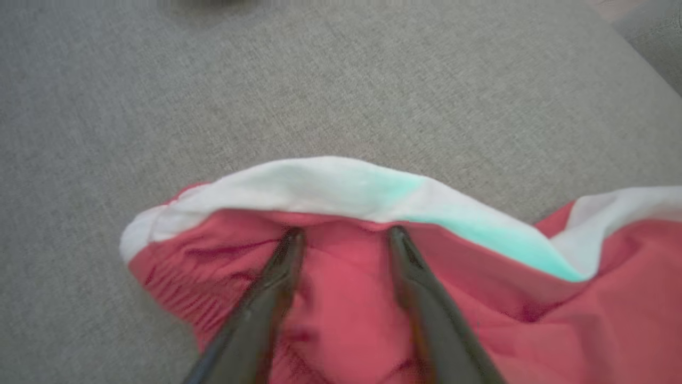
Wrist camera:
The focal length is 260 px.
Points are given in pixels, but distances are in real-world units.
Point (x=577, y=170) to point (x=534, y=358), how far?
Close to 0.088m.
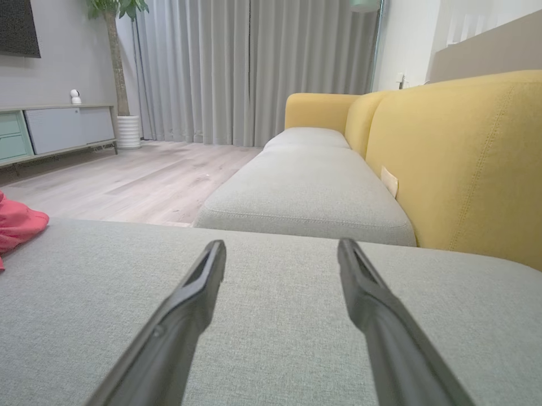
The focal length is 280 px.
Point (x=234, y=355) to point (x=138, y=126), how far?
Close to 3.669m.
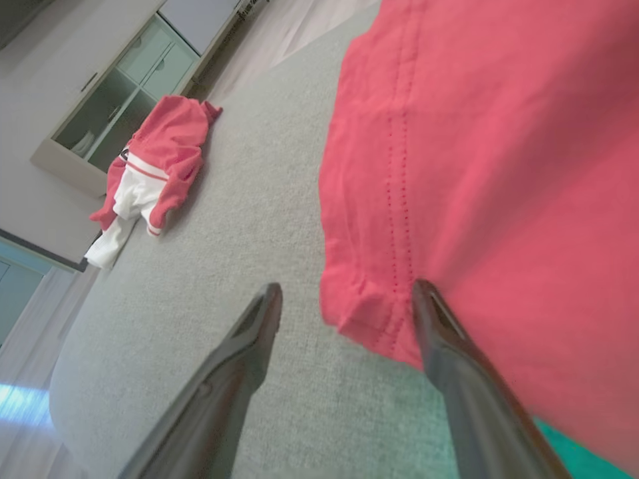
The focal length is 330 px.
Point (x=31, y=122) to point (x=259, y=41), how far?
Close to 1.360m.
